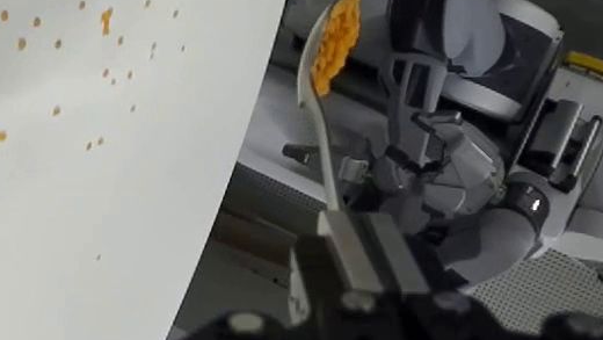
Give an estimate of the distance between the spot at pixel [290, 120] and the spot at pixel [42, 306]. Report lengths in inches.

53.3 inches

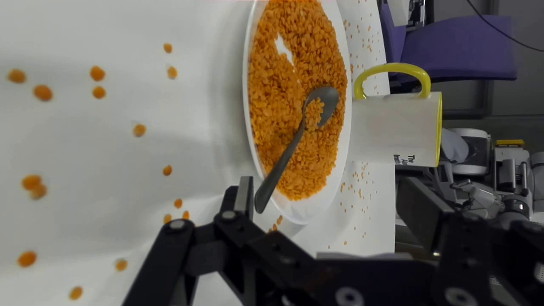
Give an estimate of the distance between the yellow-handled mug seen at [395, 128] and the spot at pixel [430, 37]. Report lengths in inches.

59.7 inches

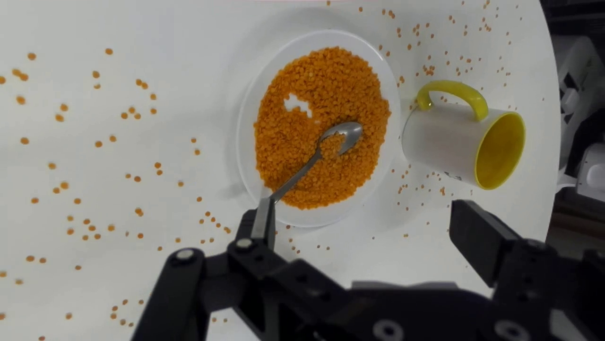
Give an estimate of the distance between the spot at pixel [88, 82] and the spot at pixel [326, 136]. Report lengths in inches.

7.7 inches

